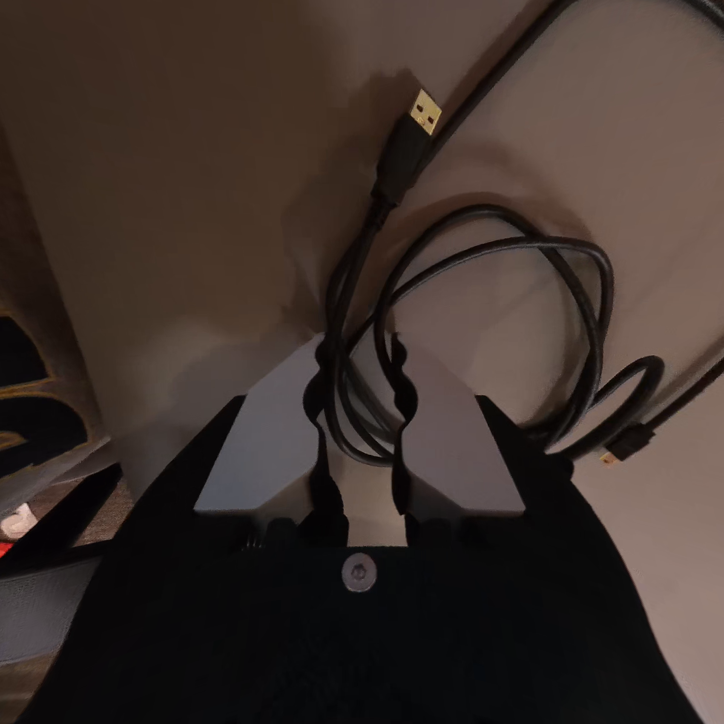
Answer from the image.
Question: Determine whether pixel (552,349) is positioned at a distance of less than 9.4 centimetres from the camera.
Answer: Nope

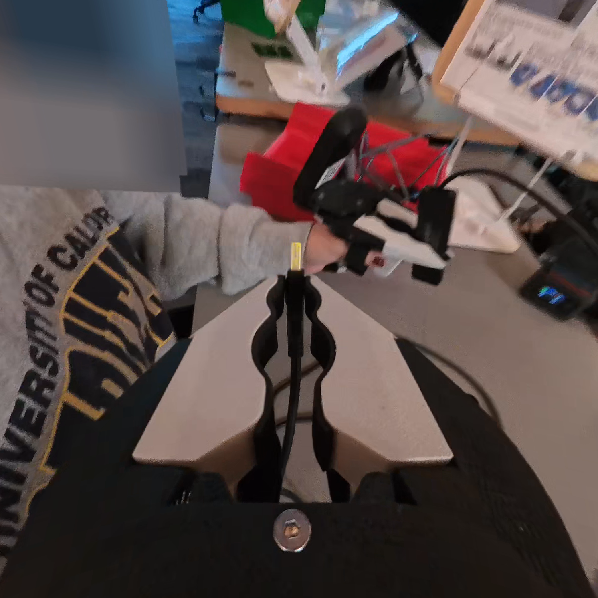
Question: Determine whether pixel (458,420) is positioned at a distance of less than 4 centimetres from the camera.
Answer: Nope

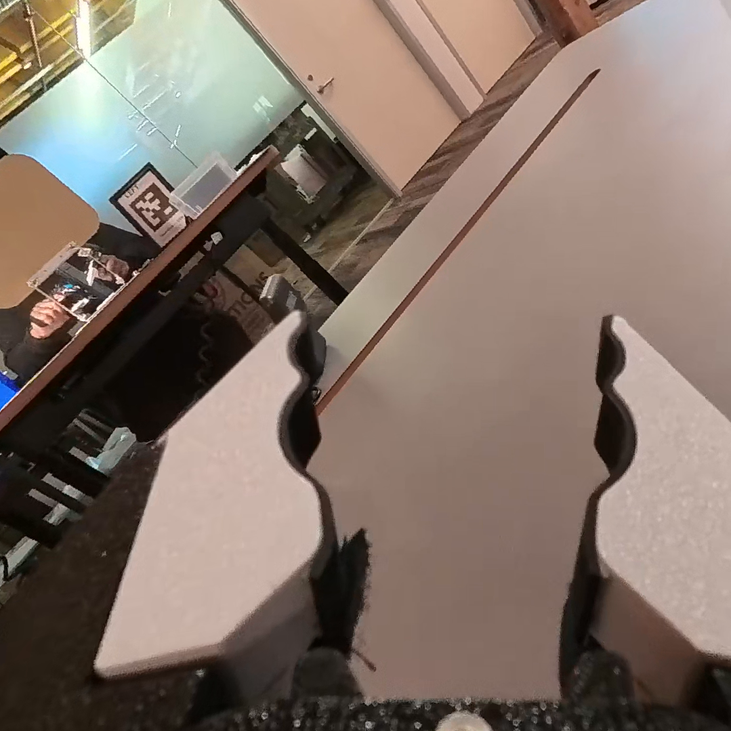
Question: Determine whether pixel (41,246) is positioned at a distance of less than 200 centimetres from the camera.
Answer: Yep

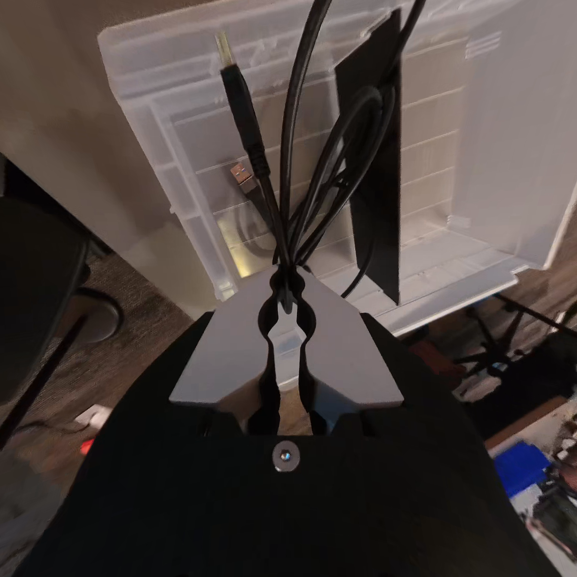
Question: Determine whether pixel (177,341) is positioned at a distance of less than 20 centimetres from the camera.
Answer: Yep

